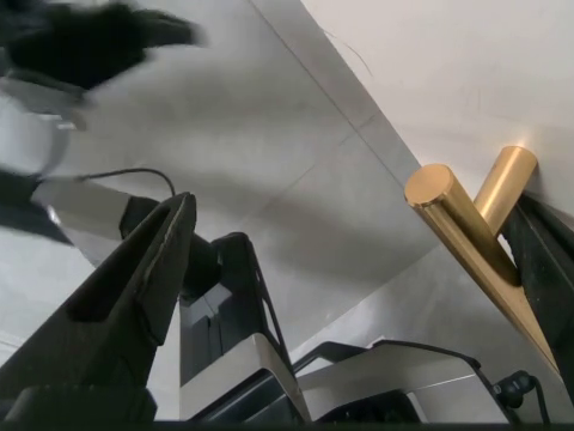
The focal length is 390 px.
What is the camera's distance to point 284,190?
2.374 feet

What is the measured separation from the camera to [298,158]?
0.686 m

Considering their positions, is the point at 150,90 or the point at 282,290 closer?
the point at 150,90

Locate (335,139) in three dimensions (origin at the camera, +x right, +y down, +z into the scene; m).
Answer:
(0.084, -0.131, 0.670)

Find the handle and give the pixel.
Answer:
[476,228]

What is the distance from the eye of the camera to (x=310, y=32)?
0.559 metres

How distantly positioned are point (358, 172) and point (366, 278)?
304mm

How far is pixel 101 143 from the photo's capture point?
620mm

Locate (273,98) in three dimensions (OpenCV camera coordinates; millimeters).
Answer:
(-20, -182, 613)

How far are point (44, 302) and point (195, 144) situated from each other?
0.373 metres

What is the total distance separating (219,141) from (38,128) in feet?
0.829

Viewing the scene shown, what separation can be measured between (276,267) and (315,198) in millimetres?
189

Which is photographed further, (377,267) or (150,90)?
(377,267)

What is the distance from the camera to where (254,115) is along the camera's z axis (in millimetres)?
627

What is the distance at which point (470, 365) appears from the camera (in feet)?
1.704

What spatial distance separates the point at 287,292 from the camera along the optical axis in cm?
89.5

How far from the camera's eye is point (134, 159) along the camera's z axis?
644 mm

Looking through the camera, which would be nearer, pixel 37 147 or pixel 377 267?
pixel 37 147
